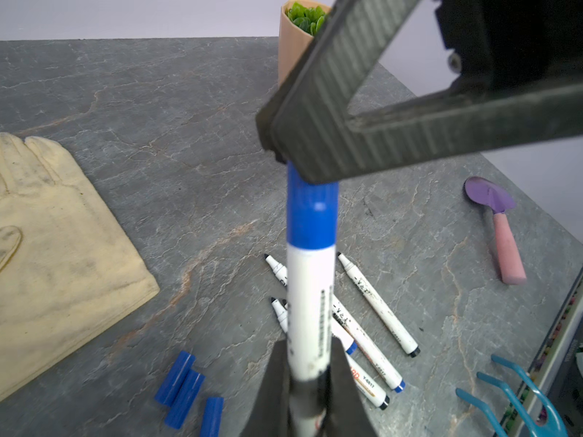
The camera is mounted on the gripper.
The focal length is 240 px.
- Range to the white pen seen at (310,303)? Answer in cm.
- 6.1 cm.
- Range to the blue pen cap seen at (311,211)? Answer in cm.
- 5.6 cm.
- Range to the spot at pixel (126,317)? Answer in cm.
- 22.1 cm.
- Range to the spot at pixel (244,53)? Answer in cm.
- 49.6 cm.
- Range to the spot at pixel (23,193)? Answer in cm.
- 24.8 cm.
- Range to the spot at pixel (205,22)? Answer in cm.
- 48.4 cm.
